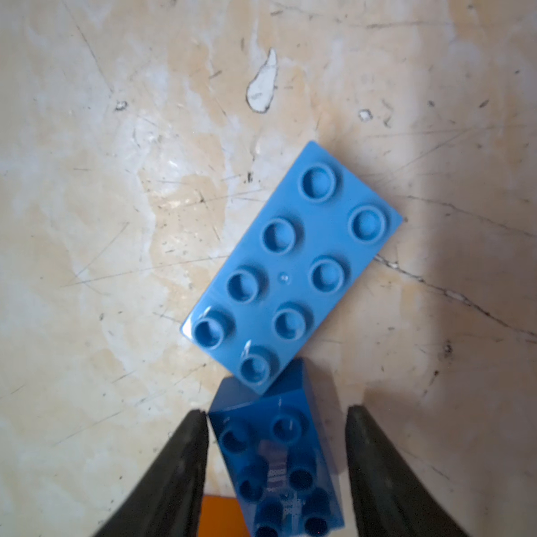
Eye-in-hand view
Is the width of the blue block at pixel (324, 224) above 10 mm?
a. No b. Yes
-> b.
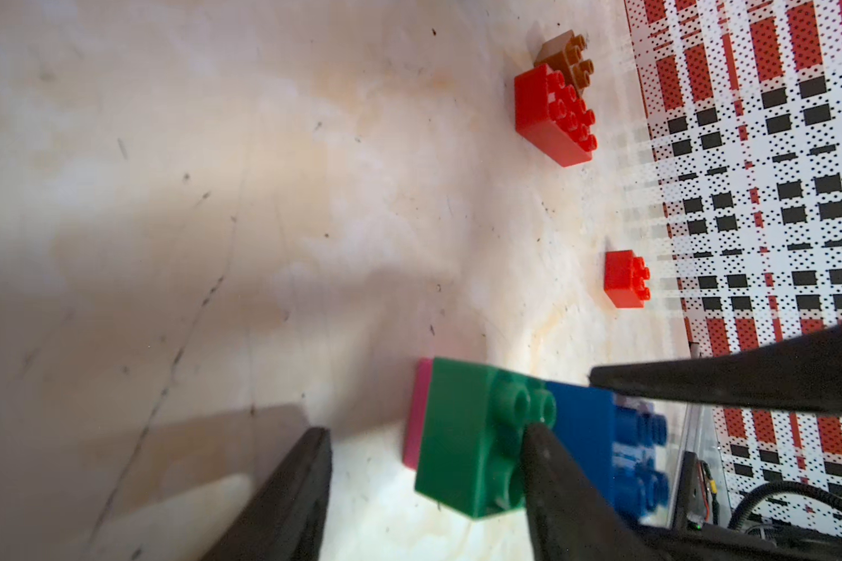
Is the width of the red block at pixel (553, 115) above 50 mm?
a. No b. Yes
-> a.
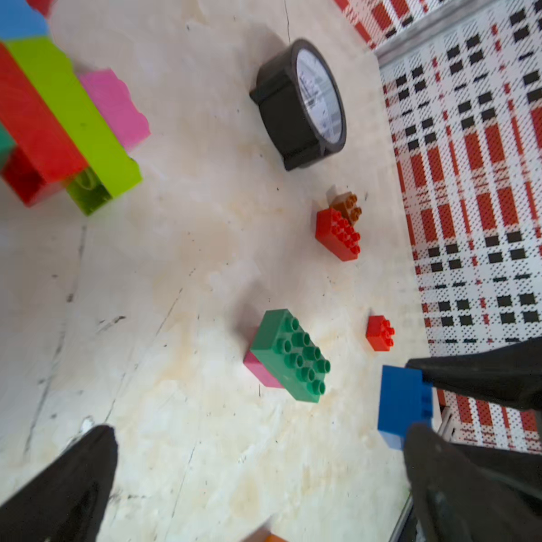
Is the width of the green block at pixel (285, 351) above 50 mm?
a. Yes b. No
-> b.
